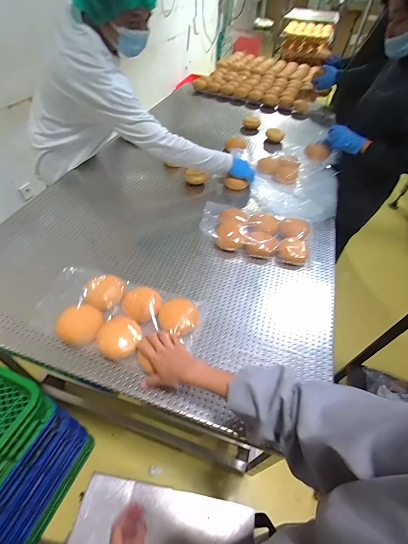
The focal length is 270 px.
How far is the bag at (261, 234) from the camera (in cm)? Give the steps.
Endpoints: (200, 226), (308, 247)
True size ≈ 35.7 cm
Size in the image = √((308 − 200)² + (247 − 226)²) = 110 px
Distance from the camera = focal length × true size ÷ size in the image = 270 × 35.7 ÷ 110 = 87.6 cm
